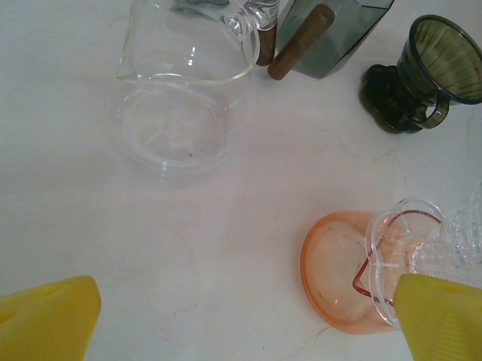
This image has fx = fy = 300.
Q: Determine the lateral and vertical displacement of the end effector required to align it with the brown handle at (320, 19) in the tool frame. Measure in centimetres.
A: right: 6.0 and up: 8.6
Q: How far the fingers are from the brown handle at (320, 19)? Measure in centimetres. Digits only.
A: 22.5
